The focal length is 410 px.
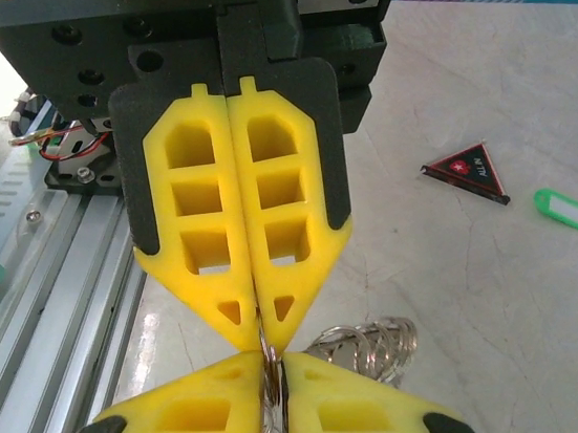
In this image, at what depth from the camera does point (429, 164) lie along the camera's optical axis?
353 millimetres

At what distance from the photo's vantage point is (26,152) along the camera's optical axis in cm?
34.7

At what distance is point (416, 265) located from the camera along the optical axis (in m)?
0.29

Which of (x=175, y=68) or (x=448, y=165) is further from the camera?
(x=448, y=165)

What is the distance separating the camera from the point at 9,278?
27.1cm

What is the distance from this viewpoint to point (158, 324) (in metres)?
0.26

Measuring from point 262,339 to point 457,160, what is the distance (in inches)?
11.83

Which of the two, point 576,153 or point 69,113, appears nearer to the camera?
point 69,113

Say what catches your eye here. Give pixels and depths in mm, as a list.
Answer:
- green key (566, 209): 318 mm

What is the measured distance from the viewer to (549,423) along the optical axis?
0.23 meters

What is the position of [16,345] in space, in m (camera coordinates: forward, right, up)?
(0.245, -0.169, -0.080)

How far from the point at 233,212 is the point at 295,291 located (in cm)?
2.3

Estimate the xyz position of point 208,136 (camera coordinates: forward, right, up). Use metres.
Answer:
(0.093, -0.018, 0.018)

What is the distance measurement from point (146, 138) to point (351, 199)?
0.25 meters

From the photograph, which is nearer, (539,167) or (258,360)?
(258,360)

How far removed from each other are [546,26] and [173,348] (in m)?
0.55

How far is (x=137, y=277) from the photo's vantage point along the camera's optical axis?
0.913 ft

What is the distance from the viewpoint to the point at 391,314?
0.27 m
